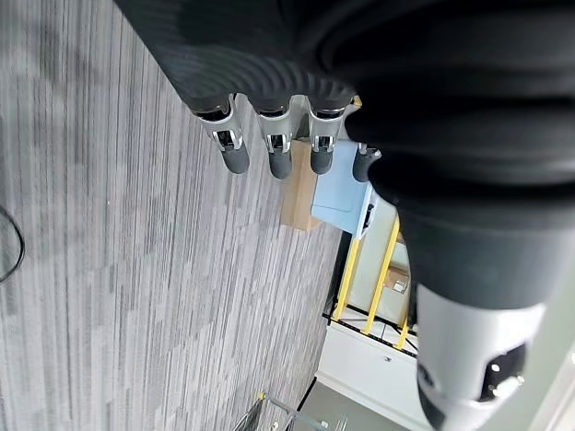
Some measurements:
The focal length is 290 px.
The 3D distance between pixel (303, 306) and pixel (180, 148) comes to 1.69 meters.
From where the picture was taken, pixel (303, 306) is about 2.17 meters away.
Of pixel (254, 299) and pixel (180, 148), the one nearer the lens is pixel (180, 148).
